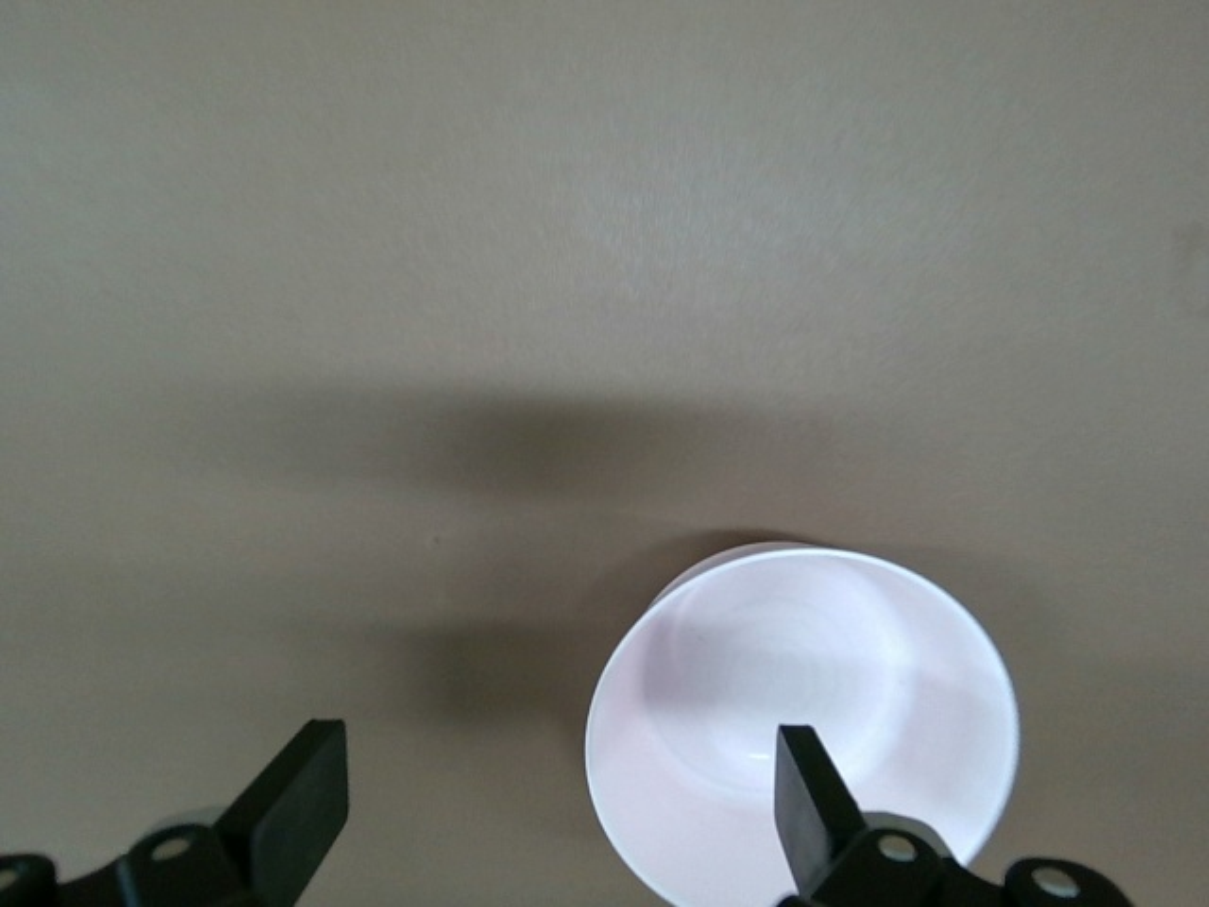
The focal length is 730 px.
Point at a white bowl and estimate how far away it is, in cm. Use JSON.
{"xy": [841, 643], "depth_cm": 24.1}
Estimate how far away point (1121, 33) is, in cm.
20.5
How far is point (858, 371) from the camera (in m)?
0.23
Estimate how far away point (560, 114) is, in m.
0.21
